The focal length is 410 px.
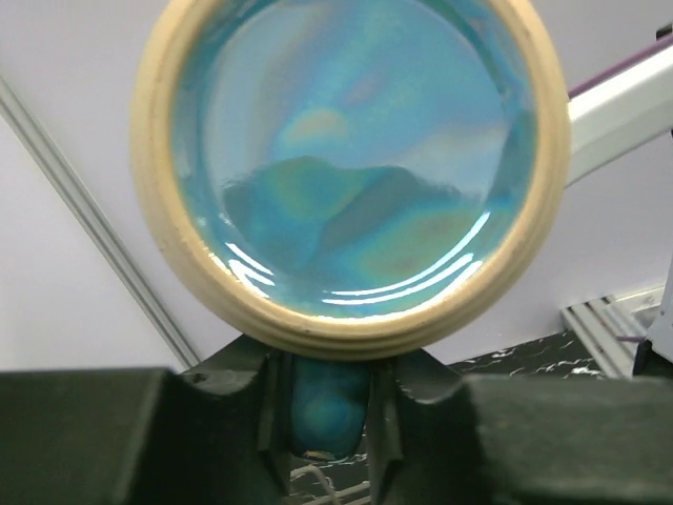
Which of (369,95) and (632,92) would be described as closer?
(369,95)

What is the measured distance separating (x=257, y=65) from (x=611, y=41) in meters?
0.679

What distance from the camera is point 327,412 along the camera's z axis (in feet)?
0.303

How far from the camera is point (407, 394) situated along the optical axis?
0.066 meters

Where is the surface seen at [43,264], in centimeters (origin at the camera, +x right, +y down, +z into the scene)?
(-47.1, 1.3, 64.9)

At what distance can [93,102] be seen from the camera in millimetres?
675

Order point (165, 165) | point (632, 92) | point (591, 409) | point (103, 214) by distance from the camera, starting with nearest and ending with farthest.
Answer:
point (591, 409)
point (165, 165)
point (632, 92)
point (103, 214)

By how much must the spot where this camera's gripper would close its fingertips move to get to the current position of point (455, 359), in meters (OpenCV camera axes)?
(0.226, 0.176, 0.629)

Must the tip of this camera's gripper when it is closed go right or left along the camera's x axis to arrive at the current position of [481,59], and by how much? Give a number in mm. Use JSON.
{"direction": "right", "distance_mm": 31}

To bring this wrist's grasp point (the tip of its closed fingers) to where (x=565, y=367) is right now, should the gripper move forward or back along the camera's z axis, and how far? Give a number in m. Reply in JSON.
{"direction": "forward", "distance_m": 0.491}

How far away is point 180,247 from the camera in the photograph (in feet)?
0.254

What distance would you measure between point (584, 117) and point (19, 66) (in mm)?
815

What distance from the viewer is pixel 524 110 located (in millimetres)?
84

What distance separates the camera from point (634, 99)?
0.961 feet

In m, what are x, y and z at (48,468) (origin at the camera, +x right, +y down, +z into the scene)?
(-0.021, 0.015, 0.029)

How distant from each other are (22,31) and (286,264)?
0.817 m

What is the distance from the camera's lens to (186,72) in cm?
7.8

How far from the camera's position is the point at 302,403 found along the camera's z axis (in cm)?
9.3

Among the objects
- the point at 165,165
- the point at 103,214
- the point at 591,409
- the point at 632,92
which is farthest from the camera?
the point at 103,214

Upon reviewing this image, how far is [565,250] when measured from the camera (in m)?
0.710

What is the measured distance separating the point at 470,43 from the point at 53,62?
2.614ft

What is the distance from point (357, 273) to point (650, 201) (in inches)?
30.56

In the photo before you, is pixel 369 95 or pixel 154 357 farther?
pixel 154 357

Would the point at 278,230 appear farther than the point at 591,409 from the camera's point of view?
Yes

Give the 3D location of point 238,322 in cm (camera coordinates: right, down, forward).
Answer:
(-2.0, 1.3, 8.0)

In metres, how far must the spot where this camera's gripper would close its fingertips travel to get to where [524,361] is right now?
0.646
